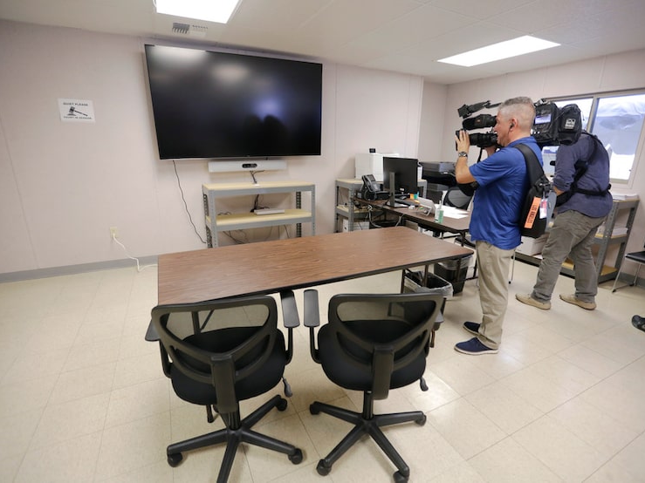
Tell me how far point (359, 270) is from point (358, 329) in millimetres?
478

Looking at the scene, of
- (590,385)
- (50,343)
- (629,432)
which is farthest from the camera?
(50,343)

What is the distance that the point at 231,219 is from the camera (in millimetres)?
3950

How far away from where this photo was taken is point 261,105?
157 inches

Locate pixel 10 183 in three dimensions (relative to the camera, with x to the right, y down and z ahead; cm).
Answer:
(-314, -58, 336)

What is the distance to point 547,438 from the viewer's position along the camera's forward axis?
1.67m

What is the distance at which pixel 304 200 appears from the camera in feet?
15.2

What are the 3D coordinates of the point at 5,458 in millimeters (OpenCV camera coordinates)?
(-1515, 1039, 1599)

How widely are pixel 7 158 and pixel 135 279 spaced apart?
1.67 m

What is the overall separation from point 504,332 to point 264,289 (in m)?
2.16

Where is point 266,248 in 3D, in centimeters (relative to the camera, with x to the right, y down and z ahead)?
(-36, 4, 212)

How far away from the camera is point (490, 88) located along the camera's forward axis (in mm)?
4906

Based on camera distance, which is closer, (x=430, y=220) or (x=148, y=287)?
(x=430, y=220)

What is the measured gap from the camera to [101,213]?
374cm

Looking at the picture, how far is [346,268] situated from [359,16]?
7.65ft

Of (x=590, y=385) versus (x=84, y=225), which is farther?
(x=84, y=225)

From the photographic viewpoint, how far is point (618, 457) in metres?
1.57

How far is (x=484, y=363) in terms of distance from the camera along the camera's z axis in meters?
2.25

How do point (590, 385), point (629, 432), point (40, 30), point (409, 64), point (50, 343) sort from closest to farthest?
1. point (629, 432)
2. point (590, 385)
3. point (50, 343)
4. point (40, 30)
5. point (409, 64)

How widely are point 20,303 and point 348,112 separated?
4336 mm

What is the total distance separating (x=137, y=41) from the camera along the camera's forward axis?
3.47m

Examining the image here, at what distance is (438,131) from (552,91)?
2.02 metres

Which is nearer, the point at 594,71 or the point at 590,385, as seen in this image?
the point at 590,385
